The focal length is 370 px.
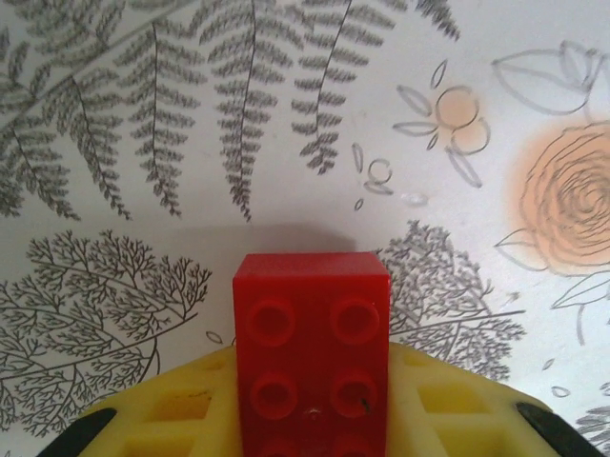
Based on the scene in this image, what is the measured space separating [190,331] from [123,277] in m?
0.022

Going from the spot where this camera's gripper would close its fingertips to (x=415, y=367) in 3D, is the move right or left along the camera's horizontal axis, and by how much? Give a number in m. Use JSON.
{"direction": "right", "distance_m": 0.021}

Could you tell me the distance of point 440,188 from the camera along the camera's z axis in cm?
9.5

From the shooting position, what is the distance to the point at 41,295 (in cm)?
9.6

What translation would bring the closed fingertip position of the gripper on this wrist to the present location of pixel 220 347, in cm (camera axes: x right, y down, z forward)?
(-2.5, -0.2, 0.6)

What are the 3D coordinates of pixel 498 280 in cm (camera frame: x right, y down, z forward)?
(5.1, 1.4, 10.0)

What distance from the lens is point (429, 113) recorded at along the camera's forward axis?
92 mm

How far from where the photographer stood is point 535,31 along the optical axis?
90 millimetres

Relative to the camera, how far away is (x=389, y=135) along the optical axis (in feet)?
0.303

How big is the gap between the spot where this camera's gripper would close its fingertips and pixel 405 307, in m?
0.028

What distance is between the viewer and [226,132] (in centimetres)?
9.1

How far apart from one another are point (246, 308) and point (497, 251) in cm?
6.8

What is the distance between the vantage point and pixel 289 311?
7.3 cm

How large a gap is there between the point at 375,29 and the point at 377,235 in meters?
0.050

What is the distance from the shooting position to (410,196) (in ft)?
0.312

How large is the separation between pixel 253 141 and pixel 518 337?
0.090 meters

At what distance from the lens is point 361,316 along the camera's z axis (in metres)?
0.075

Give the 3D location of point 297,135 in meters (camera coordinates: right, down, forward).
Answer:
(-0.003, -0.023, 0.092)

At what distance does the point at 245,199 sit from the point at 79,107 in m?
0.046

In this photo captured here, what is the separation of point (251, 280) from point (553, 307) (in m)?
0.084

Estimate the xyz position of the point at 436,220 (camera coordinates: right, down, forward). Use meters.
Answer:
(0.033, -0.002, 0.096)
